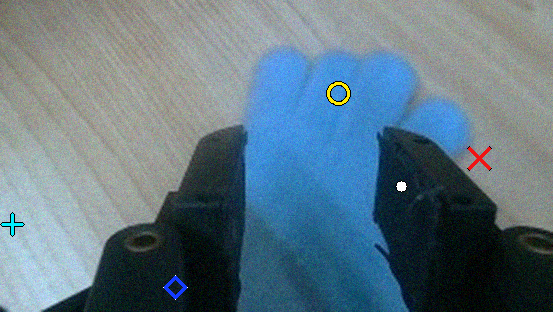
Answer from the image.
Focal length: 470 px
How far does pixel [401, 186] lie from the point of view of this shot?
Approximately 8.6 centimeters.
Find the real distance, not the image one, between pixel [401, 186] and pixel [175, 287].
Approximately 4.6 centimeters.
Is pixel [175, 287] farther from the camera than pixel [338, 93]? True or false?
False.
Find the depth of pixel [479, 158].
Approximately 15.5 centimeters.
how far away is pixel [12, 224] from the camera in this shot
Approximately 14.8 centimeters.
